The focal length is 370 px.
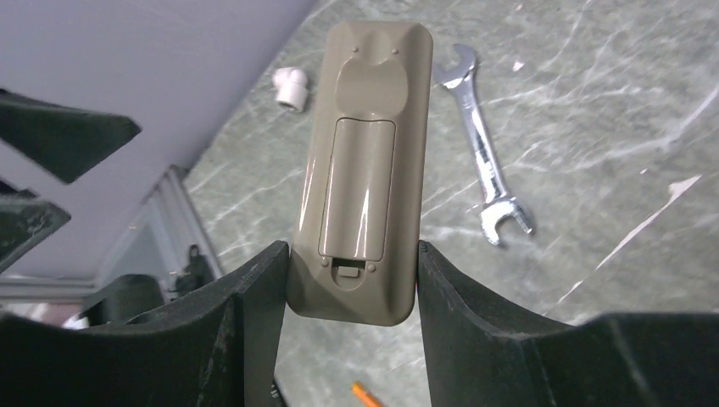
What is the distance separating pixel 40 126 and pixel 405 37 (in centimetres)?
23.8

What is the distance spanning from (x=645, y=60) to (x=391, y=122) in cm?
29.5

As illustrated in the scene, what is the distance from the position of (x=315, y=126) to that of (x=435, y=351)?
3.79 inches

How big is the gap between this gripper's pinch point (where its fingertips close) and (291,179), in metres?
0.359

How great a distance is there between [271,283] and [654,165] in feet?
1.040

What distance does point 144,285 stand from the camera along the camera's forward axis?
40.5 centimetres

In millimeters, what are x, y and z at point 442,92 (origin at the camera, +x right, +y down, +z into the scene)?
(84, -120, 405)

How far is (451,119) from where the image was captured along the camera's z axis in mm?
391

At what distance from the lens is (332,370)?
0.395 m

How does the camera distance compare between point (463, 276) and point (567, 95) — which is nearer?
point (463, 276)

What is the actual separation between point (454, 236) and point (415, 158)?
0.233 meters

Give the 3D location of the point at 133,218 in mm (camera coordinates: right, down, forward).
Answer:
(-426, 30, 669)

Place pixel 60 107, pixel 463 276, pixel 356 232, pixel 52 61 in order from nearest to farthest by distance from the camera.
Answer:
pixel 463 276, pixel 356 232, pixel 60 107, pixel 52 61

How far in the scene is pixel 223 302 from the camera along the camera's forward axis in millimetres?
84

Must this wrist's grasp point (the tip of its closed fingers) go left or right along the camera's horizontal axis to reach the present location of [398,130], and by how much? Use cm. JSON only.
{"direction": "right", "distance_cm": 1.8}

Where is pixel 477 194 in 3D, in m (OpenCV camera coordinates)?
(0.109, -0.007, 0.358)

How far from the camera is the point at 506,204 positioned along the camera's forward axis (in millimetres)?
334

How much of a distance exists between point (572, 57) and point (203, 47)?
48.7 centimetres

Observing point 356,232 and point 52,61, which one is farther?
point 52,61

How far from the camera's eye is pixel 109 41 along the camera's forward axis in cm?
47.0

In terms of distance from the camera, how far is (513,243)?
0.331m

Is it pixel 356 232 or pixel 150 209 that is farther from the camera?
pixel 150 209

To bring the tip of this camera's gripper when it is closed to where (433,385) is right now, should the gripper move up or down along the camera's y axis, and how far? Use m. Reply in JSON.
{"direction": "down", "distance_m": 0.035}

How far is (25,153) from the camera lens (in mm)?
241

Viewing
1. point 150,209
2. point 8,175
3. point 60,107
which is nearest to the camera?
point 60,107

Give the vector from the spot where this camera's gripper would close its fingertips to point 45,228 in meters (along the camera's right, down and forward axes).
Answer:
(-0.142, -0.006, 0.018)

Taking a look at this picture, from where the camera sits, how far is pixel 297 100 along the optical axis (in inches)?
19.22
